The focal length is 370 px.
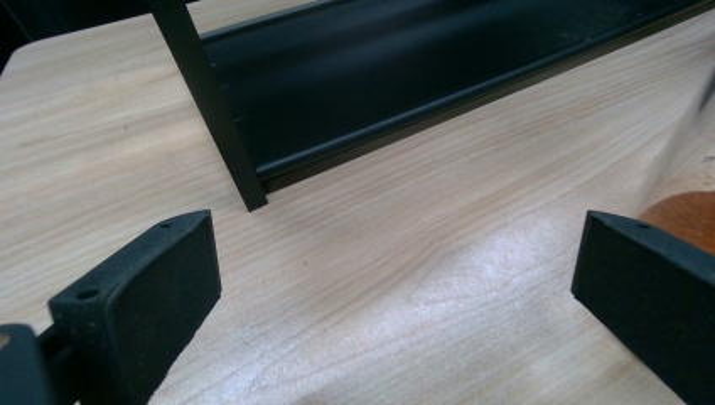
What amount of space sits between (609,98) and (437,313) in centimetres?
21.0

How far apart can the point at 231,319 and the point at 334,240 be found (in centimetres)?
6.7

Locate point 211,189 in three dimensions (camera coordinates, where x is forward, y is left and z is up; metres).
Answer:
(0.241, 0.096, 0.009)

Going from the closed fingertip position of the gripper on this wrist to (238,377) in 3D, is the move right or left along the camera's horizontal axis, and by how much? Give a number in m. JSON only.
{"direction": "left", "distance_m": 0.064}

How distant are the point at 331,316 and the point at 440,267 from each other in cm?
6.2

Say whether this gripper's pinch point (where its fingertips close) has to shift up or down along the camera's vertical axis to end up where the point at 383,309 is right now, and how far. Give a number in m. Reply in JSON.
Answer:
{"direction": "down", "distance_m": 0.045}

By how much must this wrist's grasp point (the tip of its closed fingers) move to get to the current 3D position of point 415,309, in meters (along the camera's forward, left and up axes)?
(0.067, -0.019, -0.045)

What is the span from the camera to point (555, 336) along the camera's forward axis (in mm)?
166

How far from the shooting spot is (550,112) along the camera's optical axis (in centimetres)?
25.7

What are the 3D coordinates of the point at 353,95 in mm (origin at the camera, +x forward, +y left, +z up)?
(271, 3, 80)

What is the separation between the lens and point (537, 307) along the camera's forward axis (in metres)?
0.17

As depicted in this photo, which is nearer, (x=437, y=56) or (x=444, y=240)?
(x=444, y=240)

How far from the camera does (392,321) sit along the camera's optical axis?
178 mm

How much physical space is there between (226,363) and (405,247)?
0.11 metres

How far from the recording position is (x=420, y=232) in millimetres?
205

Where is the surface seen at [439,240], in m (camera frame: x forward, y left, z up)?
(0.201, -0.045, -0.020)

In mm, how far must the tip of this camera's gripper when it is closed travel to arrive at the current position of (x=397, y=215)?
100

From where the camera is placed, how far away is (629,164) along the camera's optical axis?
22.1cm

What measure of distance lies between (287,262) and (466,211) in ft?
0.35

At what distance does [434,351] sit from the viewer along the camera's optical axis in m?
0.17

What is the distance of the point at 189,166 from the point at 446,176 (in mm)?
175

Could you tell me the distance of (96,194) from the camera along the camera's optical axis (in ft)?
0.80

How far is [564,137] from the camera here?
0.24 meters
